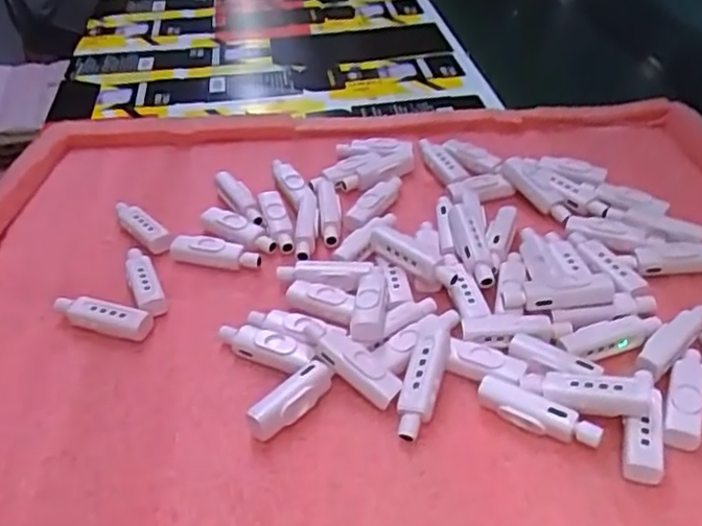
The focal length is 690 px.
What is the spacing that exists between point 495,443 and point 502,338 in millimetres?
59

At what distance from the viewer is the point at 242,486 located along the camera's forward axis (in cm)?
30.2

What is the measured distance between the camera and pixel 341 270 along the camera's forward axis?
39.2cm

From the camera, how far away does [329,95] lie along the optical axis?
2.101 ft

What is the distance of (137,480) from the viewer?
0.999 feet

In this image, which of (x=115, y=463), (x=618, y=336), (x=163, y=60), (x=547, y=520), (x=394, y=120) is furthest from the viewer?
(x=163, y=60)

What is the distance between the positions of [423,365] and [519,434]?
0.05 metres

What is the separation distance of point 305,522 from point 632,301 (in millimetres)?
207

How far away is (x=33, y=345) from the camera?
1.239ft

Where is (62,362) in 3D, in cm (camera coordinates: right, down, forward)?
(-15.3, 5.3, 36.5)

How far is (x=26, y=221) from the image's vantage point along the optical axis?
46.4 cm

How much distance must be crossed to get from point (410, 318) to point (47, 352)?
196mm

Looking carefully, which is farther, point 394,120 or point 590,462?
point 394,120

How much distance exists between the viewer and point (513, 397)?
0.32m

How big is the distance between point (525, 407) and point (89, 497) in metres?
0.20

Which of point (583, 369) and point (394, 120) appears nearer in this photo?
point (583, 369)

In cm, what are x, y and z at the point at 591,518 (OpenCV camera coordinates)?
(9.9, 10.5, 28.4)

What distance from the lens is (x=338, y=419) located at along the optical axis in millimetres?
330

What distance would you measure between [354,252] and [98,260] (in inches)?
6.31

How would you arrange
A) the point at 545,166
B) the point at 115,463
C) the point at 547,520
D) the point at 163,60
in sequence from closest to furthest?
the point at 547,520
the point at 115,463
the point at 545,166
the point at 163,60

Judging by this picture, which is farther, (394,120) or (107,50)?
(107,50)

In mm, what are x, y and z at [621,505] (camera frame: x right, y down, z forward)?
(113, 102, 288)

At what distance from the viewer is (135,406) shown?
341mm
